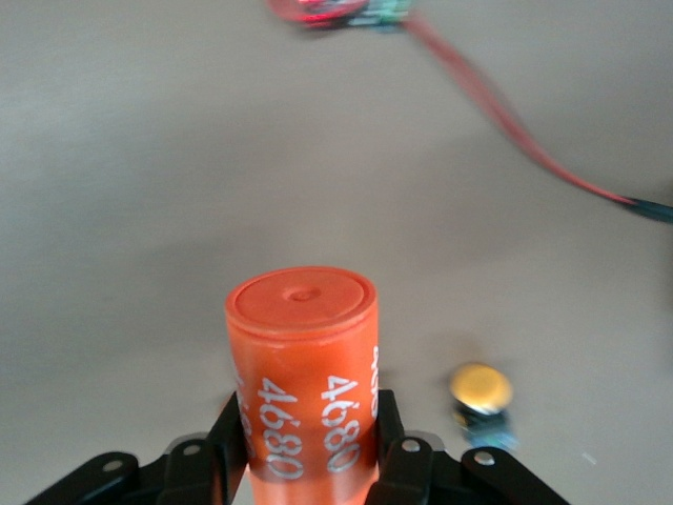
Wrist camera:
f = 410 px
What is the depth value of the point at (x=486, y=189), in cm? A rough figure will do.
Around 26 centimeters.
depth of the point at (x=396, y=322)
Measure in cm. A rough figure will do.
Around 30 centimeters.
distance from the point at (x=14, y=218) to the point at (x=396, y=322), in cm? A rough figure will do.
Around 26 centimeters.
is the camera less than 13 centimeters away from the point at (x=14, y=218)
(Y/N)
N.
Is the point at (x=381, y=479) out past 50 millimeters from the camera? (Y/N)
Y.
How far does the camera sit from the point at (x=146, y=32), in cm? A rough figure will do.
Around 21 centimeters.
